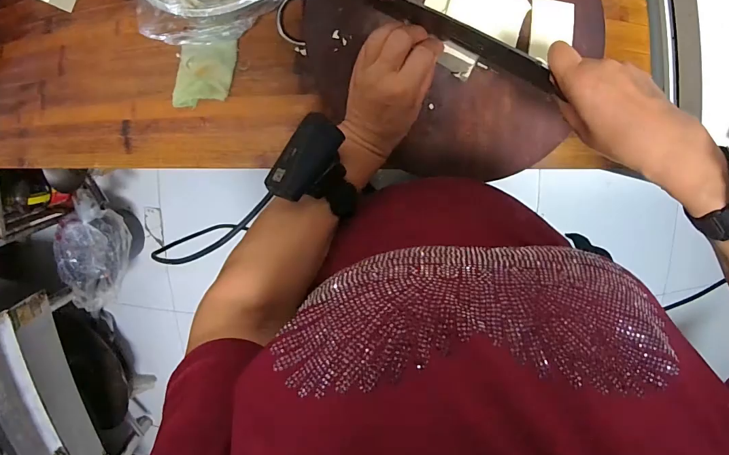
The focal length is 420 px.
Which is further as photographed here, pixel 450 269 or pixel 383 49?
pixel 383 49

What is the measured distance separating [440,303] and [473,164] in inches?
10.34

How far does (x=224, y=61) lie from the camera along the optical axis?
1.367 feet

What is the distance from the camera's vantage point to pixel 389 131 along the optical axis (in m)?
0.359

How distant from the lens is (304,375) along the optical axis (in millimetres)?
186

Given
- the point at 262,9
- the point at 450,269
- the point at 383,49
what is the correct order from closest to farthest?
the point at 450,269 < the point at 383,49 < the point at 262,9

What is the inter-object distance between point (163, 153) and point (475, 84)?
37.7 centimetres

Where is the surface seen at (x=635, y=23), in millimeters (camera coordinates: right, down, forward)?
(350, -253, 407)

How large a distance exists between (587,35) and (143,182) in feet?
4.370

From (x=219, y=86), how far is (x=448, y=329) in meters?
0.380

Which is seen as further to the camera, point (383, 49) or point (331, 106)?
point (331, 106)

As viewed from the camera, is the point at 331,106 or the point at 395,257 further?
the point at 331,106

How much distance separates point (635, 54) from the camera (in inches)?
16.56

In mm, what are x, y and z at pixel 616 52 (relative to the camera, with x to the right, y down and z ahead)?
(318, -212, 423)

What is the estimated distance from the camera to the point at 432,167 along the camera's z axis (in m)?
0.423

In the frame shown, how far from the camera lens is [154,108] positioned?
0.462m

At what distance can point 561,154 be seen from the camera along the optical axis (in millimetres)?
416

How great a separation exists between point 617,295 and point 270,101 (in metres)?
0.399

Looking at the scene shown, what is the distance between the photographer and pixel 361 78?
346 mm

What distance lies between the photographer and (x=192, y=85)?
0.423m

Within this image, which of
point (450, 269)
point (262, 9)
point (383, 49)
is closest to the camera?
point (450, 269)

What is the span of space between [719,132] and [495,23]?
0.317m

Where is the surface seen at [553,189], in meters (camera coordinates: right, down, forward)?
(0.578, -0.104, 1.191)
